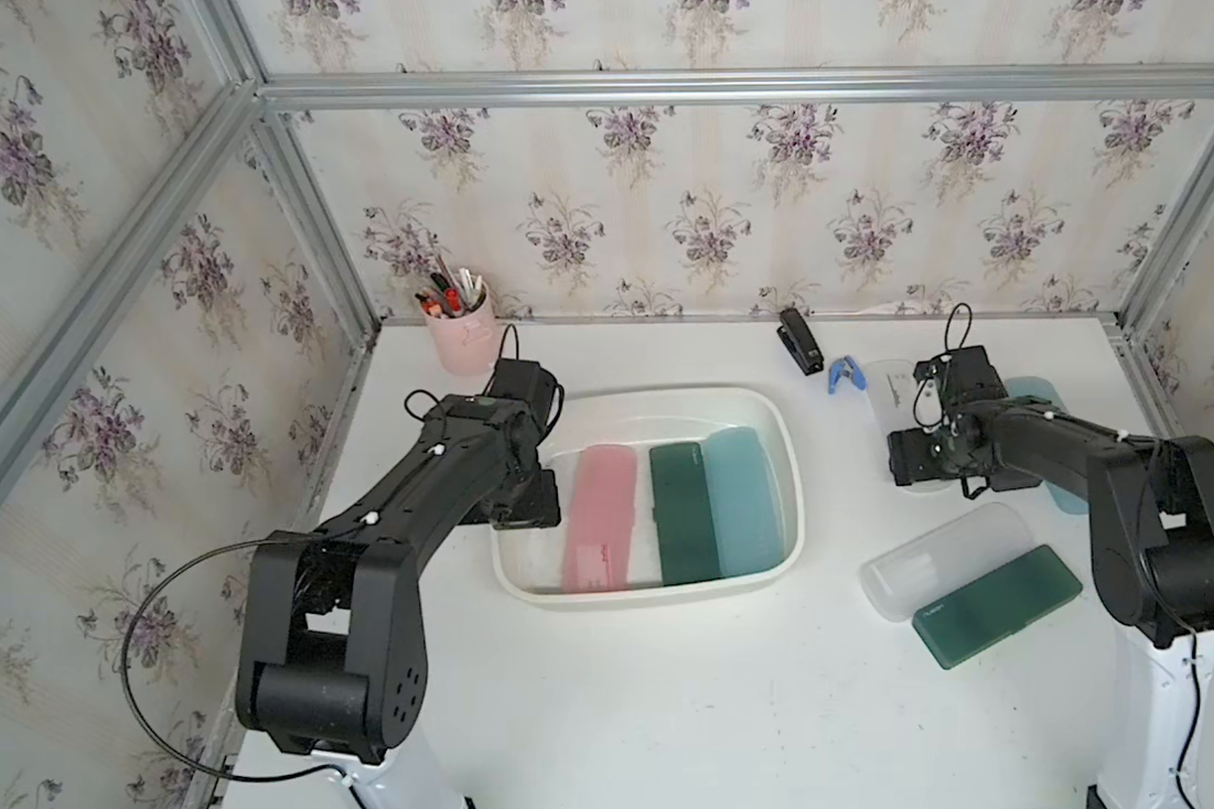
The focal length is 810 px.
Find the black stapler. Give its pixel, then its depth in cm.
(793, 329), 117.0 cm
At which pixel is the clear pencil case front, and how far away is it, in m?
(900, 581), 0.942 m
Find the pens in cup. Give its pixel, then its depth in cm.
(442, 298), 108.3 cm
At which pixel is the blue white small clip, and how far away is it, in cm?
(846, 365), 115.6 cm
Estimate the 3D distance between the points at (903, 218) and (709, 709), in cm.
71.2
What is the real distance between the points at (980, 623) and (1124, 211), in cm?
63.3
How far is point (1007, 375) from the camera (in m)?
1.14
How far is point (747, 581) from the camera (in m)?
0.87
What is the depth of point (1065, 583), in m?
0.93
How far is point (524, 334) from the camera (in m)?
1.25
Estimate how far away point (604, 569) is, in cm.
94.4
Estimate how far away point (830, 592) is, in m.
0.94
